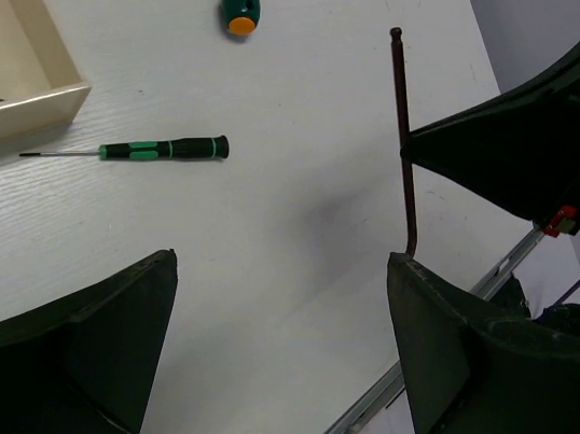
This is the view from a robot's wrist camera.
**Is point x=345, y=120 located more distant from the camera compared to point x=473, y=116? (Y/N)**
Y

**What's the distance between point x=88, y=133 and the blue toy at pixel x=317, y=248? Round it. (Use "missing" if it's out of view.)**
missing

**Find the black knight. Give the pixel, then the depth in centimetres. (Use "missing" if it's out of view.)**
missing

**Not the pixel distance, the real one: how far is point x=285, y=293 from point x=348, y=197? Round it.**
12 cm

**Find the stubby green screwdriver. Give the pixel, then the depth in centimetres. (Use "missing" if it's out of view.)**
x=240, y=0, 35 cm

